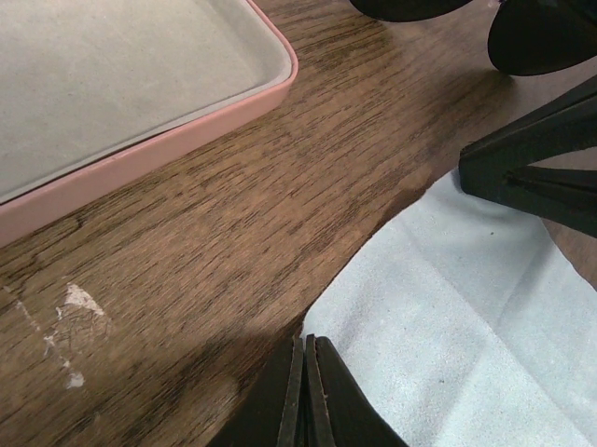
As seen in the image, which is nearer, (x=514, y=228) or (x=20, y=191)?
(x=20, y=191)

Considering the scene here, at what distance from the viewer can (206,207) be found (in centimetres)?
10.8

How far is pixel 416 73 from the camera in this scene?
17.1cm

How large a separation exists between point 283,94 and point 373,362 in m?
0.09

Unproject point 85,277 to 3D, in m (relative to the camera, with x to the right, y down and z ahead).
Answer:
(-0.053, 0.012, 0.089)

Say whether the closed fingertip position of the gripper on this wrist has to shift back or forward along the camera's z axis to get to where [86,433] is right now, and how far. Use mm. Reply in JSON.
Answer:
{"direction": "back", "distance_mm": 17}

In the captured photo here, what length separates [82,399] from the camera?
0.08 m

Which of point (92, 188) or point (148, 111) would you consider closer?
point (92, 188)

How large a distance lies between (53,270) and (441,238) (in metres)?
0.12

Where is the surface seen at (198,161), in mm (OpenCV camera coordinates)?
(-32, -20, 112)

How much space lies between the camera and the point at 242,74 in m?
0.13

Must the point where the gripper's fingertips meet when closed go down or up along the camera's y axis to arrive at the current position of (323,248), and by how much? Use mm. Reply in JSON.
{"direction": "up", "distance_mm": 28}

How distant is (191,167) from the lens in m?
0.11

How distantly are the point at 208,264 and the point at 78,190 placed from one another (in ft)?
0.12

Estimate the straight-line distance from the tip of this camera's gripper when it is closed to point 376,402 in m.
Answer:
0.03

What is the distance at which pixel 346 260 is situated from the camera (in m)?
0.12

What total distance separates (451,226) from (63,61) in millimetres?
139

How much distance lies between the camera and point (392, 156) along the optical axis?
144 millimetres

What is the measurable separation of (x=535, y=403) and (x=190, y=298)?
0.12m

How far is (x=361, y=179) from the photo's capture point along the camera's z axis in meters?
0.13

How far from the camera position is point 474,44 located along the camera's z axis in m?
0.20

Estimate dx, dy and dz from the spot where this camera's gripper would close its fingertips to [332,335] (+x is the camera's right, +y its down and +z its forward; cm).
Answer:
(0.8, -0.3, 1.1)

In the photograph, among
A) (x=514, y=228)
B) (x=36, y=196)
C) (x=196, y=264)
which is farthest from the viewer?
(x=514, y=228)

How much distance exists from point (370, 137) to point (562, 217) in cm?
7.3

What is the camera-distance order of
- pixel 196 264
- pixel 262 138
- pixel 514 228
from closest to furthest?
pixel 196 264, pixel 262 138, pixel 514 228

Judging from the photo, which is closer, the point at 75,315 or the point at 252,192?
the point at 75,315

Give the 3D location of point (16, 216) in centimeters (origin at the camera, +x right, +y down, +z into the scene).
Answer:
(-6.1, -0.2, 7.7)
